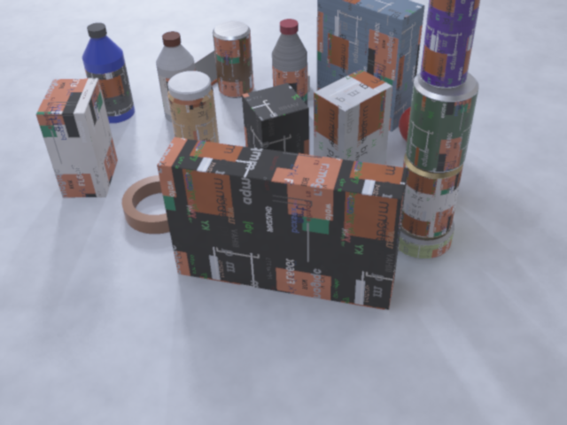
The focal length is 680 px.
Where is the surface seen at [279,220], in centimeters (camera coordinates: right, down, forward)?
(-0.5, 1.0, 80.7)

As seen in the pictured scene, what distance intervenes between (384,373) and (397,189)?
0.22 meters

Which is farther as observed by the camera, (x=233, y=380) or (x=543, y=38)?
(x=543, y=38)

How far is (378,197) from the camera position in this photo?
29.38 inches

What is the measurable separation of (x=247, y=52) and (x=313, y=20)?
1.055 ft

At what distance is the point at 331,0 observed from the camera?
1.08 meters

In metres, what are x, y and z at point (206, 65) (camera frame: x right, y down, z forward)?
(-0.147, -0.283, 1.315)

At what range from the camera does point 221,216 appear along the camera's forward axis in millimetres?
827

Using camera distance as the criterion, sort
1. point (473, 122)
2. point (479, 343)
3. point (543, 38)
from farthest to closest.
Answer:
point (543, 38)
point (473, 122)
point (479, 343)

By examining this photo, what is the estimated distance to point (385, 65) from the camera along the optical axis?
1081mm

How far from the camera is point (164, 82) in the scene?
113.7cm

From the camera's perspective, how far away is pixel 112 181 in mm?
1075

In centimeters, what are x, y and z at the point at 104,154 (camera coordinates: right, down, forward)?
(-27.1, -8.8, 103.5)

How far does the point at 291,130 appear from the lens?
0.88 metres

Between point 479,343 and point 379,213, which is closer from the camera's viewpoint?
point 379,213

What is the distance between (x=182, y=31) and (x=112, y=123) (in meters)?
0.34

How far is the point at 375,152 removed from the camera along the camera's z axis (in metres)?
1.03

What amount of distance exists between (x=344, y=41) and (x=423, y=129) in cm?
36.4

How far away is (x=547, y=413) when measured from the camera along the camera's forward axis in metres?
0.75

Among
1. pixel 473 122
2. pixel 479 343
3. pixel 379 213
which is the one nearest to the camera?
pixel 379 213

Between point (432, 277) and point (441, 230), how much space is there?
0.208ft

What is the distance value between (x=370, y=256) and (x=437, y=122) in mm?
173
